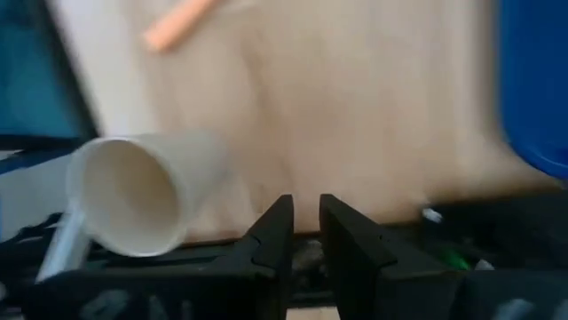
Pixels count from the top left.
What is the depth value of the surface at 205,37? Use a full sentence.
The distance between the lens and the surface at 205,37 is 25.7 cm.
Determine whether the surface at 180,51 is positioned at a distance of less than 61 cm from the camera. True or false?
True.
Given the surface at 130,264 and the surface at 339,61, return the one closer to the camera. Use a full sentence.
Between the surface at 339,61 and the surface at 130,264, the nearer to the camera turns out to be the surface at 339,61.
